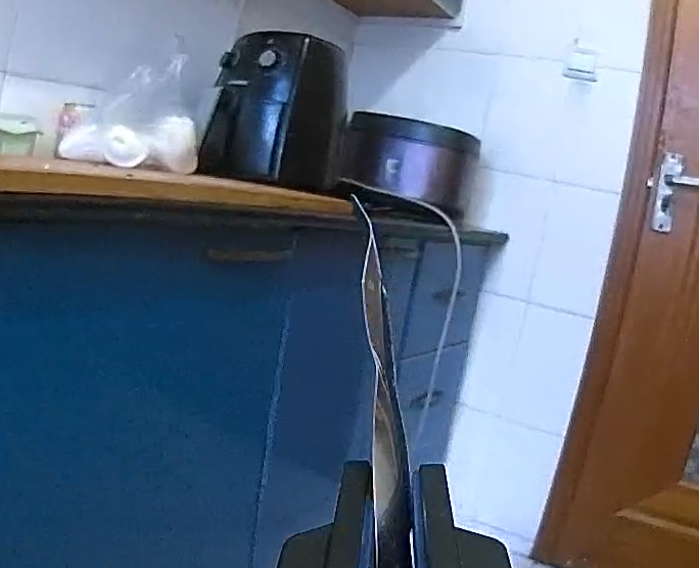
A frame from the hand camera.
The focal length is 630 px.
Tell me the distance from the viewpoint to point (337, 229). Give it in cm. 92.3
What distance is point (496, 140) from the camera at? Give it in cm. 150.1
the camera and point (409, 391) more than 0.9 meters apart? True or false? true
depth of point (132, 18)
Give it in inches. 42.4
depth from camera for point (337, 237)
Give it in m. 0.929
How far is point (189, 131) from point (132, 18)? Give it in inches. 14.1
